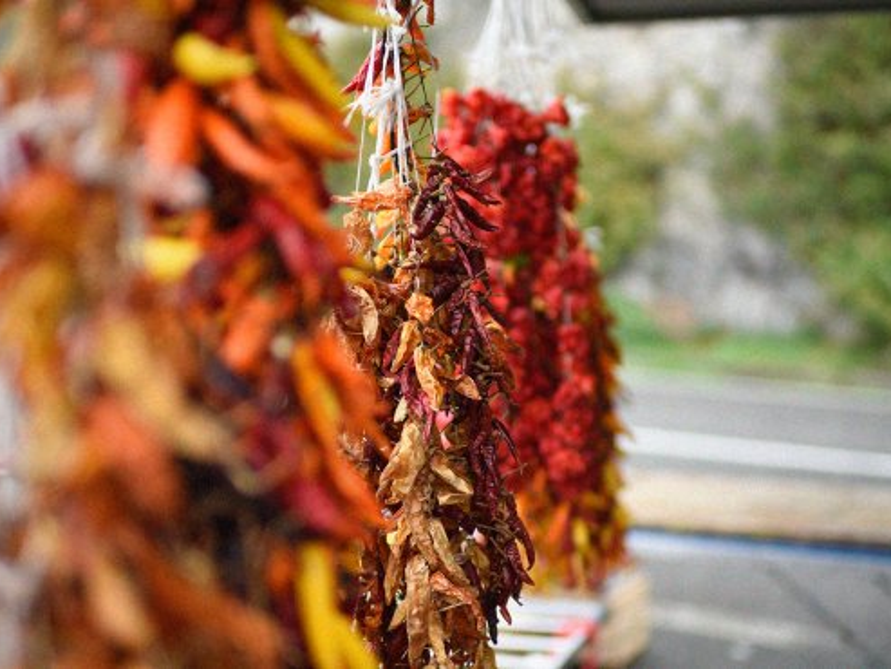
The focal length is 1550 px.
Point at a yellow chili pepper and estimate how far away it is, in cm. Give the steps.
Pixel: (210, 60)
Endpoints: (174, 51), (252, 71)
Apparent size = √((252 − 174)² + (71 − 51)²) = 81 px
Actual size ≈ 6.2 cm
Depth = focal length × actual size / apparent size = 1550 × 6.2 / 81 = 118.6 cm
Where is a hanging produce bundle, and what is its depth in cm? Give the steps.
Pixel: (548, 331)
Endpoints: (501, 96), (591, 584)
Apparent size = √((591 − 501)² + (584 − 96)²) = 496 px
Actual size ≈ 67.2 cm
Depth = focal length × actual size / apparent size = 1550 × 67.2 / 496 = 210.0 cm
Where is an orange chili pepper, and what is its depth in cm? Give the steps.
Pixel: (174, 125)
Endpoints: (167, 165), (181, 78)
Apparent size = √((181 − 167)² + (165 − 78)²) = 88 px
Actual size ≈ 6.7 cm
Depth = focal length × actual size / apparent size = 1550 × 6.7 / 88 = 118.0 cm
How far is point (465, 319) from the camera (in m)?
1.631
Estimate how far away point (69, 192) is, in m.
1.146
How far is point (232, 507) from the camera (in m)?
1.192
